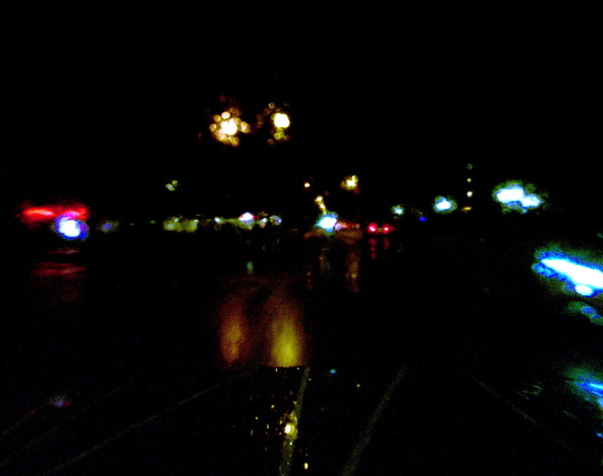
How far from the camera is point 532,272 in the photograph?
4255mm

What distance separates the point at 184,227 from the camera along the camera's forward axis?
175ft

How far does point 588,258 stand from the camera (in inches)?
161

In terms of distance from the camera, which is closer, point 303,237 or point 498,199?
point 303,237

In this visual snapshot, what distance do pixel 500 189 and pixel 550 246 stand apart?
6134cm

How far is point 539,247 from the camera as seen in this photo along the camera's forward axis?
4.40 meters

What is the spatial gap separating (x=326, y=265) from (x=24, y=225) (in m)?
43.1

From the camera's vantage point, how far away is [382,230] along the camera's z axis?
28225 millimetres

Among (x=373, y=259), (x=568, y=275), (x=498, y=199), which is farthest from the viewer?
(x=498, y=199)

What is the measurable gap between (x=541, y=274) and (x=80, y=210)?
1853 inches

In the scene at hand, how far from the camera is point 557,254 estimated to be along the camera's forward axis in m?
4.30

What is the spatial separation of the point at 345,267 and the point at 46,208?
40.3 m

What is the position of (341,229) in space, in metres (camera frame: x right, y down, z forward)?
(7.82, -1.69, 56.12)

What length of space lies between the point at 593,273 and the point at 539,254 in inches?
26.6

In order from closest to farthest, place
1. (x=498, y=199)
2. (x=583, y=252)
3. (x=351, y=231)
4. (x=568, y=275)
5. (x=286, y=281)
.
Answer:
1. (x=568, y=275)
2. (x=583, y=252)
3. (x=286, y=281)
4. (x=498, y=199)
5. (x=351, y=231)

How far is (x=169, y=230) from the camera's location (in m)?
49.4

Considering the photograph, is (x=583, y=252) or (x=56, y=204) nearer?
(x=583, y=252)

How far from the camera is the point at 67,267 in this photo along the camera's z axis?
13458 mm

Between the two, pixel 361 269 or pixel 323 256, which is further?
pixel 323 256

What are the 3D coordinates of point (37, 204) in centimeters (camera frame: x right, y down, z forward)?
(-3148, -403, 3498)

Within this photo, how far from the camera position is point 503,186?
5400 centimetres

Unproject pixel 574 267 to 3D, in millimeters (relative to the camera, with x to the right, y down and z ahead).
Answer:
(3816, 405, 3961)

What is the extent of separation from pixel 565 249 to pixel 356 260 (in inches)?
348
